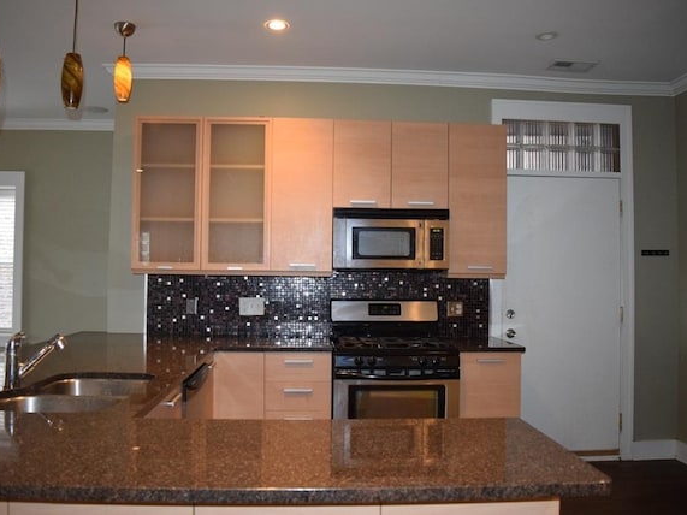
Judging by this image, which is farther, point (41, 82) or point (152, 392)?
point (41, 82)

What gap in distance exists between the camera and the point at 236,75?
354 cm

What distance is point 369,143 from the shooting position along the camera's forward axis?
3303 millimetres

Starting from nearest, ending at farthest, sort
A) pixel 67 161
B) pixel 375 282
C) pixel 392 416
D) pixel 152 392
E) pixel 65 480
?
pixel 65 480, pixel 152 392, pixel 392 416, pixel 375 282, pixel 67 161

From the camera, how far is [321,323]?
140 inches

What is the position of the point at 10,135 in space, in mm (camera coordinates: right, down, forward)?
(-3002, -1100, 4660)

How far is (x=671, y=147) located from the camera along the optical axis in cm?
383

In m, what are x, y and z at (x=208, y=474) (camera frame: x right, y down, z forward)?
(-0.27, 0.44, 1.05)

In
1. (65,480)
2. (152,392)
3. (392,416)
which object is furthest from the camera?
(392,416)

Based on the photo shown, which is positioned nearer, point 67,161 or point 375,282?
point 375,282

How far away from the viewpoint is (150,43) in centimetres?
317

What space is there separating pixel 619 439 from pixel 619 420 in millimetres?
134

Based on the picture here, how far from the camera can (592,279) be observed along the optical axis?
12.2 feet

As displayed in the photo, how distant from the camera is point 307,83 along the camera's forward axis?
142 inches

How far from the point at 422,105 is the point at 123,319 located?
8.26ft

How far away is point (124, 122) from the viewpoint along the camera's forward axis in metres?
3.54

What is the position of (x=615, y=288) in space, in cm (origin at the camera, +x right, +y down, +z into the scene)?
(192, 22, 375)

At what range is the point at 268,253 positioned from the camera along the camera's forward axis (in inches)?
129

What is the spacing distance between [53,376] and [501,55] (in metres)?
3.03

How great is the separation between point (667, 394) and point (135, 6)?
13.8ft

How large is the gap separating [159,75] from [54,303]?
2346mm

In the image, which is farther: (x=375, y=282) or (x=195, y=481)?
(x=375, y=282)

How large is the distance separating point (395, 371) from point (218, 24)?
7.14ft
